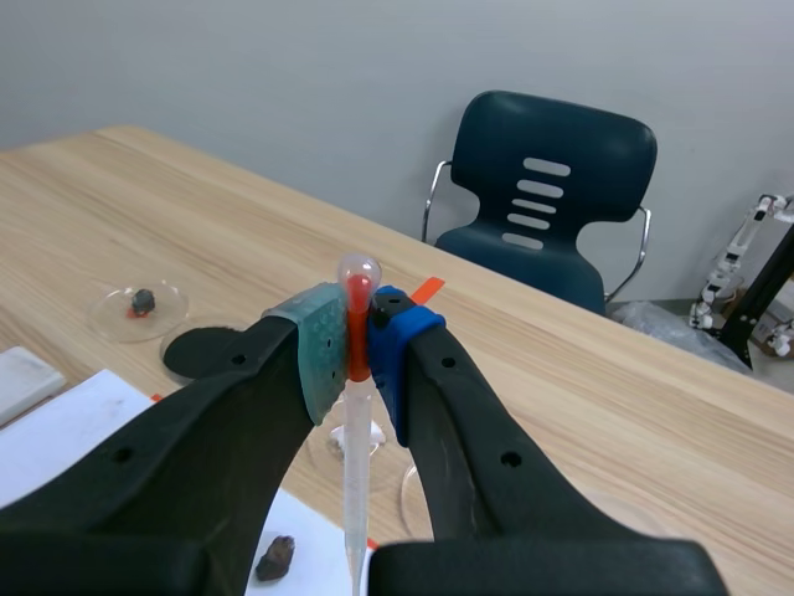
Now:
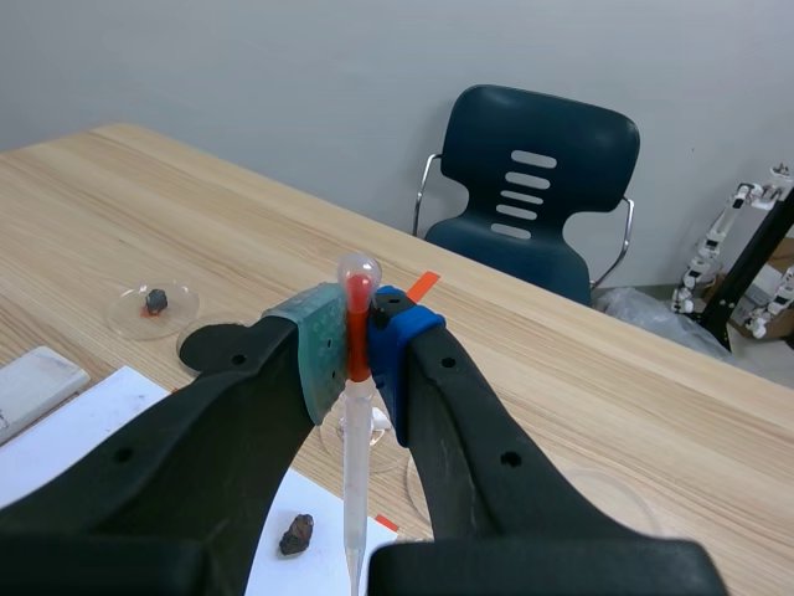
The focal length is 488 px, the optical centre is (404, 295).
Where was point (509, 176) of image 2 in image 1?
[521, 184]
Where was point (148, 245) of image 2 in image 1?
[141, 245]
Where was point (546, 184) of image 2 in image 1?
[559, 192]
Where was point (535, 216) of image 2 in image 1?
[548, 226]
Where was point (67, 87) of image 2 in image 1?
[76, 91]
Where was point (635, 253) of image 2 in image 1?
[652, 266]
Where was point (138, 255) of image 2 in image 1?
[129, 254]
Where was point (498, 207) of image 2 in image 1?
[509, 216]
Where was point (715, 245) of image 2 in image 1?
[735, 258]
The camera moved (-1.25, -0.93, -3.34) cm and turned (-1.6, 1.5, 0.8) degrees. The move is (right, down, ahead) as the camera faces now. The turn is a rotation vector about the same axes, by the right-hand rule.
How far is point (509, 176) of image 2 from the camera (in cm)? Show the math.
In image 1: (521, 184)
Lens distortion: small
Corrected for the turn = (521, 184) rotated by (1.6, -1.5, -0.8) degrees = (507, 169)
Disparity in y = 169 - 176 = -7 px, too small to triangulate
Depth by eye ≈ 121.9 cm
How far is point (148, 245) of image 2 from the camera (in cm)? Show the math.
In image 1: (141, 245)
Lens distortion: small
Corrected for the turn = (141, 245) rotated by (1.6, -1.5, -0.8) degrees = (123, 234)
Disparity in x = 123 - 148 = -25 px
Pixels from centre = 123 - 404 = -281 px
Depth = (focal length × move right - pixels from centre × move ahead) / disparity = (488 × (-1.25) - (-281) × (-3.34)) / (-25) = (-610 - 938.54) / (-25) = -1548.54 / (-25) = 61.9 cm
